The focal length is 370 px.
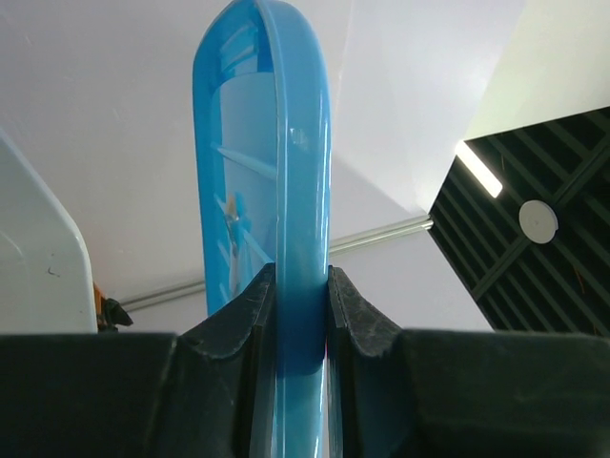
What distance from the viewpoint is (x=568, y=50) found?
0.908 metres

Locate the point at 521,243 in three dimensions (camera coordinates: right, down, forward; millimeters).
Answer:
(1150, 68, 1968)

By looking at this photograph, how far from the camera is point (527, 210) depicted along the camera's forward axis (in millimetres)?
1838

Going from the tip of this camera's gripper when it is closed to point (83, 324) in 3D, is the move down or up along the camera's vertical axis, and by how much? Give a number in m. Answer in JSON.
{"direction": "down", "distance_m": 0.067}

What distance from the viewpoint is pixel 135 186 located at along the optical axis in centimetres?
64.9

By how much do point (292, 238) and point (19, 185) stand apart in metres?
0.260

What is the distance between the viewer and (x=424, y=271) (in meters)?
1.000

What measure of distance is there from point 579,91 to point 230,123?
1.231 m

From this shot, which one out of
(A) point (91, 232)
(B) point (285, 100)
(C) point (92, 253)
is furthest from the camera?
(C) point (92, 253)

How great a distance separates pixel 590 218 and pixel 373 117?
145.7cm

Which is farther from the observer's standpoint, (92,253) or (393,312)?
(393,312)

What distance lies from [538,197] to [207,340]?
213.0 centimetres

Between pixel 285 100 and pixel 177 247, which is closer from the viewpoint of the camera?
pixel 285 100

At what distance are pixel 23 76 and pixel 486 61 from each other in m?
0.743

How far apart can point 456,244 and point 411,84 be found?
2.054 meters

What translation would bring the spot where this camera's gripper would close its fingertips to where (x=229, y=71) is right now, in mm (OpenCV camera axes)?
(-39, -104, 54)

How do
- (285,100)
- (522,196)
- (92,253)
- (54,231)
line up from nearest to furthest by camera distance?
(285,100) < (54,231) < (92,253) < (522,196)

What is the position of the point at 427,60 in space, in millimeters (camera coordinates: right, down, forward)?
(212, -295, 642)

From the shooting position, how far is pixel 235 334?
0.265 feet

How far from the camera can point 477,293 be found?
2372mm

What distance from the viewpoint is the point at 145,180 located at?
64.8 centimetres

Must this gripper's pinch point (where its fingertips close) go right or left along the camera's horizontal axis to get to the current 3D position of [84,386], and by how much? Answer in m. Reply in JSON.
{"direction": "left", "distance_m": 0.017}

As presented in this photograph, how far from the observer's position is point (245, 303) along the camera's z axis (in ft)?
0.334

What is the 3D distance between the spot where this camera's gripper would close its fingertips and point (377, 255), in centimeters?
89.3

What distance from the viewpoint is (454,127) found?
81.4 cm

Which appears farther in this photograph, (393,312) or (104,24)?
(393,312)

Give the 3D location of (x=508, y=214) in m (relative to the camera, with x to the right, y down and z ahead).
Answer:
(1.115, -0.092, 2.037)
